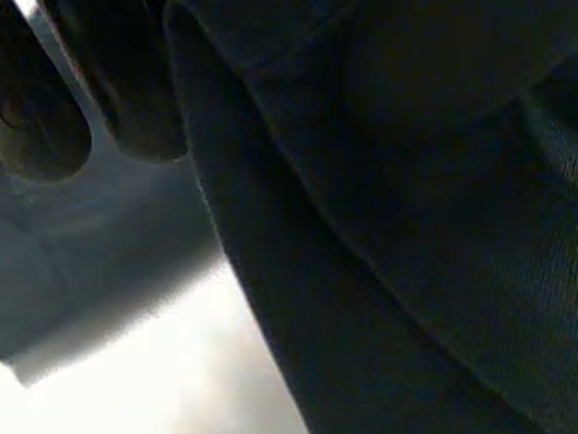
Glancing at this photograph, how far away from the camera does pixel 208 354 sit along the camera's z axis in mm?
246

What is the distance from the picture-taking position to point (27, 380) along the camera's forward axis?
27.1 centimetres

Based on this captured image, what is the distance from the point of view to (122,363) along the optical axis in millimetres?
256

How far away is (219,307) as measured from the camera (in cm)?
25.5

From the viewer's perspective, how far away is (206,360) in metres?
0.24

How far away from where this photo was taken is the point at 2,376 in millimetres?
278
